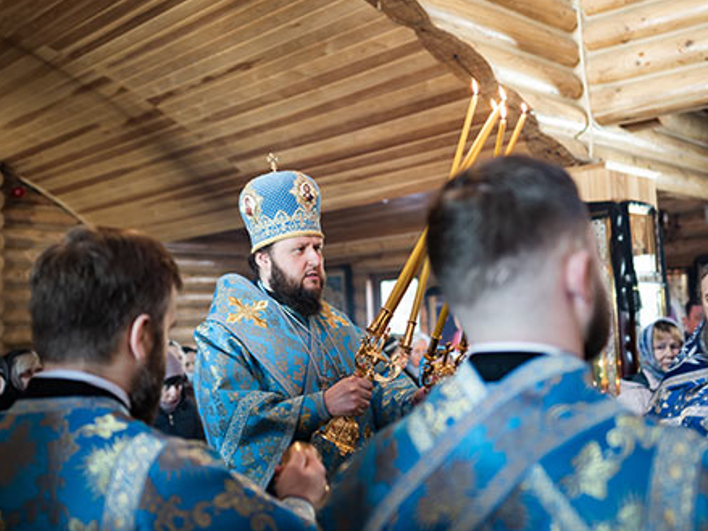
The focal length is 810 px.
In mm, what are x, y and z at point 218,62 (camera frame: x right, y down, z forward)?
(-1187, -1775, 6977)

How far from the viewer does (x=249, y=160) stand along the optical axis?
26.7 feet

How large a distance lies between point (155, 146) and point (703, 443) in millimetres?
8304

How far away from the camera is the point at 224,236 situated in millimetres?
12169

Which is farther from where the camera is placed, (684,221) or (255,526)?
(684,221)

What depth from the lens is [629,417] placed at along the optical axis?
1.18 meters

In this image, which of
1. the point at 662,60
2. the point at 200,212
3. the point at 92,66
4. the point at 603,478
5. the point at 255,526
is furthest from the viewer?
the point at 200,212

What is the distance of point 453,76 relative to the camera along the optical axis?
19.9ft

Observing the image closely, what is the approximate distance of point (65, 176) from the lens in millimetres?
10546

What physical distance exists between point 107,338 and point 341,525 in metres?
0.60

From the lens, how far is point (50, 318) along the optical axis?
1.57 meters

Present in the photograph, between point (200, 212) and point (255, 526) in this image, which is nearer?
point (255, 526)

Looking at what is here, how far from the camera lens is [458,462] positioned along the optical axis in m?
1.20

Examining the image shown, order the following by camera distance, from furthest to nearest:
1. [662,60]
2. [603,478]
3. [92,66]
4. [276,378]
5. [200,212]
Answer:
[200,212] > [92,66] > [662,60] > [276,378] > [603,478]

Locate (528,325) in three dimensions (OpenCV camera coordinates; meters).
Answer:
(0.26, 0.09, 1.23)

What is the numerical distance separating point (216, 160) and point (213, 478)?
23.6 feet

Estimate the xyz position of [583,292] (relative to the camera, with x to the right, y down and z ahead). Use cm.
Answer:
(35, 4, 125)

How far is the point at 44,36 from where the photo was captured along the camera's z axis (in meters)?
7.40

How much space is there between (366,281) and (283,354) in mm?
9791

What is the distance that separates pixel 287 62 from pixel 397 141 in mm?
1177

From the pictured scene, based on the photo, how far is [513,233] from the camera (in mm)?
1230

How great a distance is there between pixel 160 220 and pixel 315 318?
7006 mm

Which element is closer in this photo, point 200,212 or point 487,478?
point 487,478
